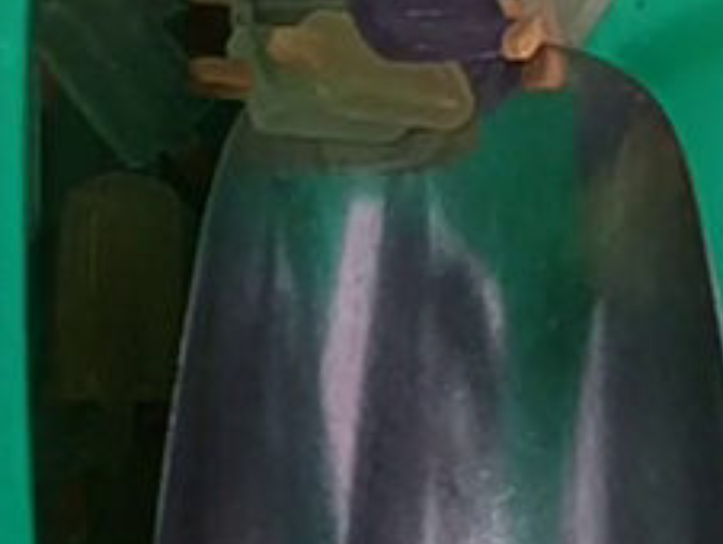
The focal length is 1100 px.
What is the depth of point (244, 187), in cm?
12.6
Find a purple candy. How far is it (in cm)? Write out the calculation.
Position in the image: (423, 11)
Endpoints: (353, 11), (500, 11)
Size in the image = 500 − 353 = 147 px
Physical size ≈ 2.0 cm
Distance = focal length × physical size / size in the image = 1100 × 2.0 / 147 = 15.0 cm
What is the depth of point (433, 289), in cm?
12.3
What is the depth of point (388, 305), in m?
0.12
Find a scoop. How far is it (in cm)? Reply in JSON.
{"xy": [459, 516], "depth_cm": 11.3}
